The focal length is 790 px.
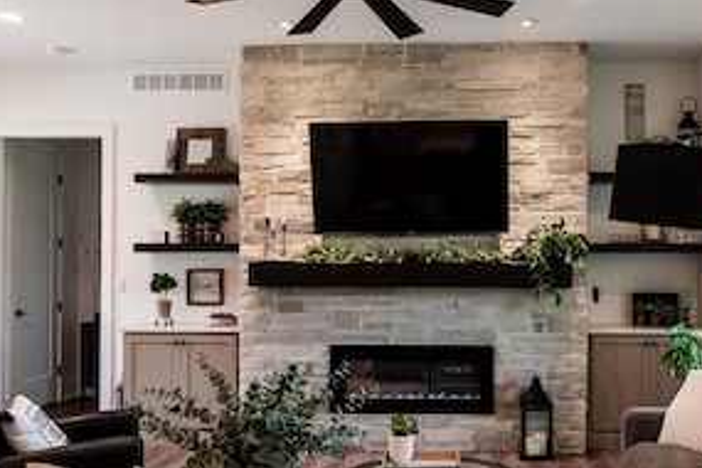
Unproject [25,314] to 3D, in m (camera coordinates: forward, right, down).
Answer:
(7.26, -2.76, 0.70)

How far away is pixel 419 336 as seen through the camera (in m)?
5.57

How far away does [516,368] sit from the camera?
17.9 ft

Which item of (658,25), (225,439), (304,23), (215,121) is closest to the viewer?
(225,439)

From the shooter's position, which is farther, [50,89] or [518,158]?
[50,89]

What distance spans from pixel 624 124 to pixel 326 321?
2.73 metres

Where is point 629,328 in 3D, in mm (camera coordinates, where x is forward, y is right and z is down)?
(5616, 2083, 708)

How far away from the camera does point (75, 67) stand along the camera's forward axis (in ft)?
21.7

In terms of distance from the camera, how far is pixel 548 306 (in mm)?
5417

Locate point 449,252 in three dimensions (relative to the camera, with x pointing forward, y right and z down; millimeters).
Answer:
(5546, 719, 133)

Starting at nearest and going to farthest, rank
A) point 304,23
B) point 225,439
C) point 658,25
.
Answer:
point 225,439
point 304,23
point 658,25

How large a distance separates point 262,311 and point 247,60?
1824 mm

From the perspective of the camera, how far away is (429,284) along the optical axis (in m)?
5.39

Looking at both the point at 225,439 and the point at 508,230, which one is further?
the point at 508,230

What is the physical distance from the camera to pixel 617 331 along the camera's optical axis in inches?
214

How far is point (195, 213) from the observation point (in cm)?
628

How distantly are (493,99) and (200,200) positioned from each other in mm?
2453

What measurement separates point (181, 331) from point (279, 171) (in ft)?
4.54

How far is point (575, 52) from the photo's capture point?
17.8 ft

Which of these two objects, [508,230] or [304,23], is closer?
[304,23]

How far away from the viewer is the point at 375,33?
5.42 m

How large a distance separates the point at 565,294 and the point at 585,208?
627 millimetres

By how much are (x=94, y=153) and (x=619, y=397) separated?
572 centimetres
